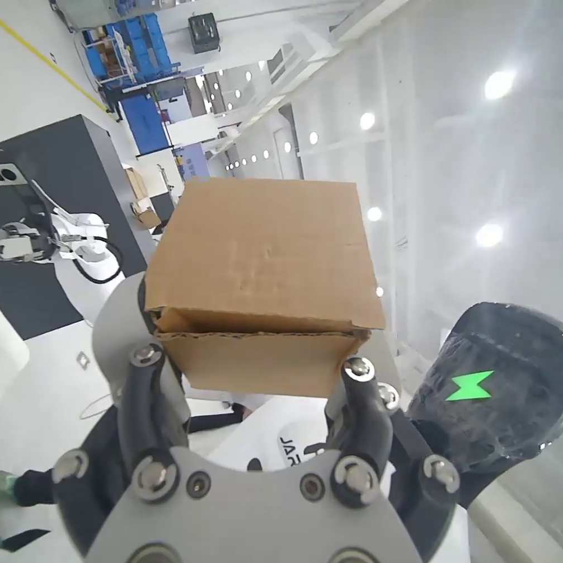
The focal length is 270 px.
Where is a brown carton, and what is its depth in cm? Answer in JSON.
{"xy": [262, 296], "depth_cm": 8.6}
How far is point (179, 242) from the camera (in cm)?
10.1
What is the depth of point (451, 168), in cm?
442.6
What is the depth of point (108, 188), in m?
1.015
